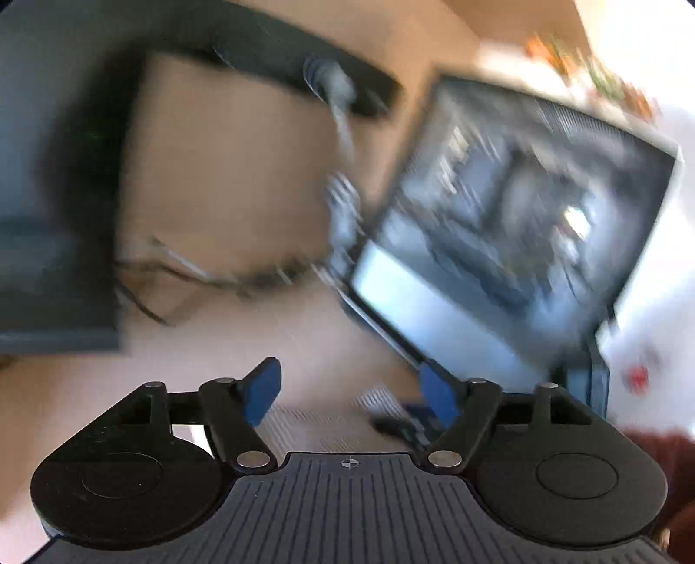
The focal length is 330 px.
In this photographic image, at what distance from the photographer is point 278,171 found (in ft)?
1.230

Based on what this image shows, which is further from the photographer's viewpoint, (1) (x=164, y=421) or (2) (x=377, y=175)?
(2) (x=377, y=175)

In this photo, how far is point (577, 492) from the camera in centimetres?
4.0

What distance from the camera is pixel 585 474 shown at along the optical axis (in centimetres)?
4.4

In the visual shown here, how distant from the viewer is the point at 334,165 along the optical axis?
42.0 cm

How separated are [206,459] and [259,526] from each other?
0.024m

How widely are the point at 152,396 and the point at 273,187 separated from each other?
337mm

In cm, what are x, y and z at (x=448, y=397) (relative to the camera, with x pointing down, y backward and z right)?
(4.2, -11.1, 3.6)

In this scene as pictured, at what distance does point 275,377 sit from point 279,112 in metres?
0.314

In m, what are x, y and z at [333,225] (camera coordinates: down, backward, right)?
(-0.074, -0.404, -0.020)

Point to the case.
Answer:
[512,243]

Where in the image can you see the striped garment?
(322, 422)

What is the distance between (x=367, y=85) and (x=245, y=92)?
0.158 metres

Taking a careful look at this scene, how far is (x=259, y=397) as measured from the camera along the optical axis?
114 millimetres

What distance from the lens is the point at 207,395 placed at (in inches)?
3.34

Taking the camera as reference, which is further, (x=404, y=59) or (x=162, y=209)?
(x=404, y=59)

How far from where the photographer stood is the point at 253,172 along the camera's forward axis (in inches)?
14.05

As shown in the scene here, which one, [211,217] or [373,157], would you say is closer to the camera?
[211,217]

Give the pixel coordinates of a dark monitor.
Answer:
(52, 218)

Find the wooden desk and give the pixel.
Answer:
(226, 164)

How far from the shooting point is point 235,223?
0.322 meters
